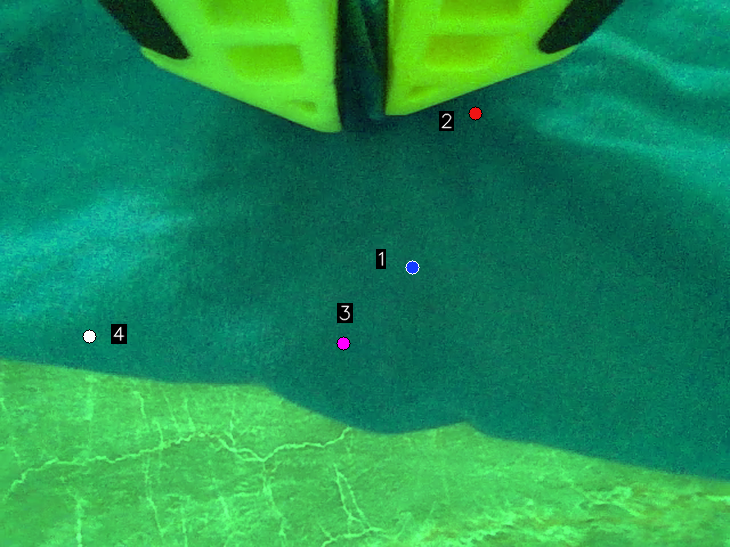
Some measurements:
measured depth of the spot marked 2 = 10.2 cm.
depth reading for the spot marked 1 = 9.8 cm.
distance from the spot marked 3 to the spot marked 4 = 5.4 cm.
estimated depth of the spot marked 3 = 9.6 cm.
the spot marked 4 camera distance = 9.5 cm.
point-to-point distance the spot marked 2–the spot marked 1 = 3.9 cm.
